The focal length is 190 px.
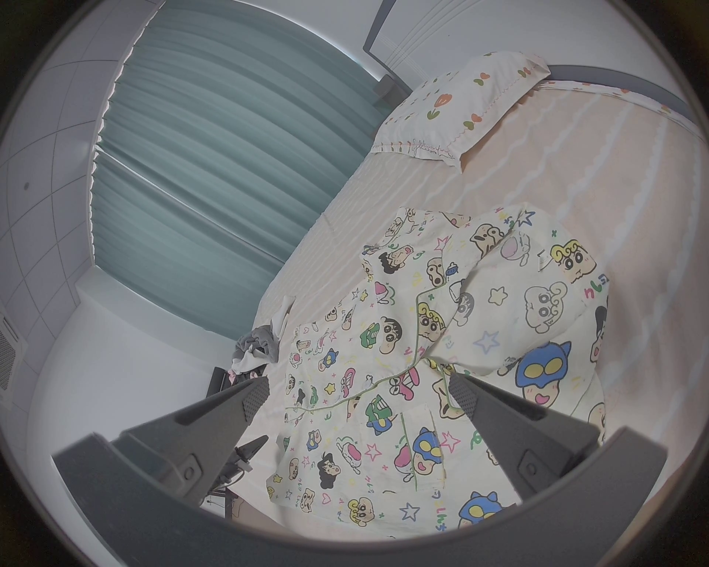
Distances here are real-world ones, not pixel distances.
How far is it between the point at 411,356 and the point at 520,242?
0.599 ft

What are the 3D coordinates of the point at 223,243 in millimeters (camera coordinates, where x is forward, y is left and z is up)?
(1534, 1207, 376)

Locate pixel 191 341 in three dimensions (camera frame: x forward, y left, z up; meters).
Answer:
(2.051, 2.211, -0.779)

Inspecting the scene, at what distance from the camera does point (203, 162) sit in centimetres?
109.4

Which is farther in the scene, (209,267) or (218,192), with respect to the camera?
(209,267)

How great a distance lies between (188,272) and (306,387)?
6.932 ft

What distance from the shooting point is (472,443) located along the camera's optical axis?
0.395 ft

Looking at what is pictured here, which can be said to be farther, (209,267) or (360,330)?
(209,267)

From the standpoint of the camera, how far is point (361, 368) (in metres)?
0.291

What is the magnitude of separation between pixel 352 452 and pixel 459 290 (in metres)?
0.265

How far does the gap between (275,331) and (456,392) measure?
754 mm

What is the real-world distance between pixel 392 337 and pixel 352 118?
1550mm

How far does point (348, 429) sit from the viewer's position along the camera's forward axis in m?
0.246

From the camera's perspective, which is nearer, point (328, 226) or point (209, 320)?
point (328, 226)

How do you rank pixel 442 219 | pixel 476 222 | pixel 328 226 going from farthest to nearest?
pixel 328 226 → pixel 442 219 → pixel 476 222

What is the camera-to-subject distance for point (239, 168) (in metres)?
1.191

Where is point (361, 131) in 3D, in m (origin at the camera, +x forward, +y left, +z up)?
(1.190, -0.052, 1.131)

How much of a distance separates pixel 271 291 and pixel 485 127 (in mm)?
1492

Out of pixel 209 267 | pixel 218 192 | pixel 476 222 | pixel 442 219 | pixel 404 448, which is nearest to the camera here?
pixel 404 448

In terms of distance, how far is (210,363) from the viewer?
6.900 feet

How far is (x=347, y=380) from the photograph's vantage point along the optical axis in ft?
0.998

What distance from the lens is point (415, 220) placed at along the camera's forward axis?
1.044 ft

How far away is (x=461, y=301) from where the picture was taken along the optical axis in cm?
20.6
